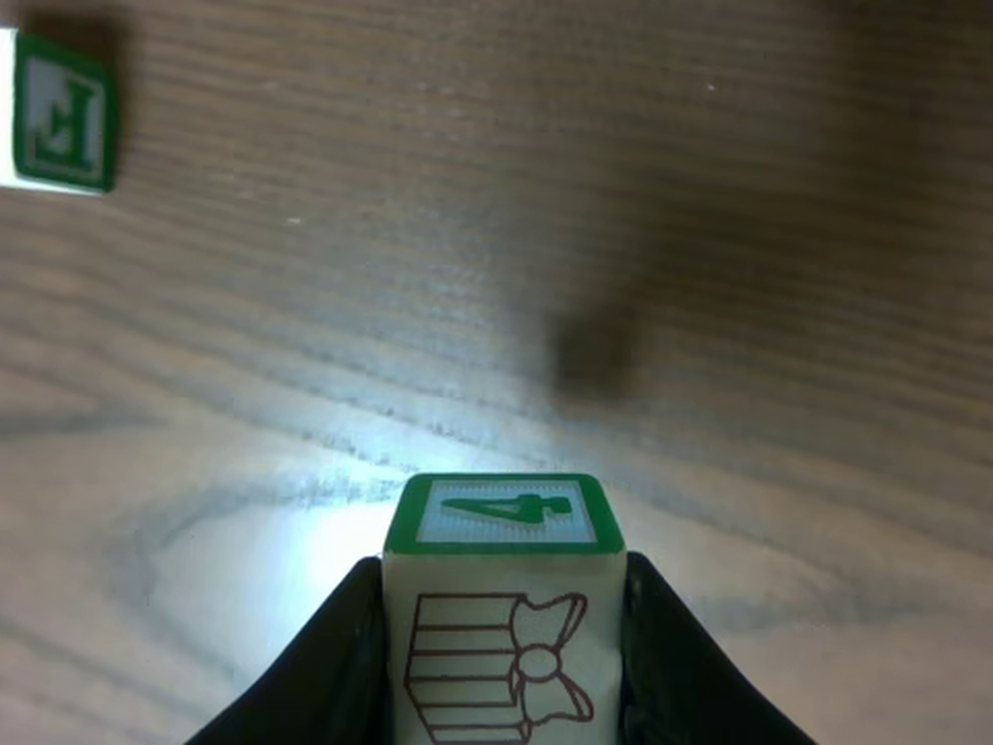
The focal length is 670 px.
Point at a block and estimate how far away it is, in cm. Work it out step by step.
Position in the image: (505, 557)
Edges: (387, 609), (621, 609)
Apparent size = 621 − 387 = 234 px
Real size ≈ 2.9 cm
Distance from the camera = focal length × real size / apparent size = 670 × 2.9 / 234 = 8.3 cm
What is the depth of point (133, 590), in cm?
18.0
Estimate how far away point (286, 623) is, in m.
0.175
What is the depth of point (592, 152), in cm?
15.0
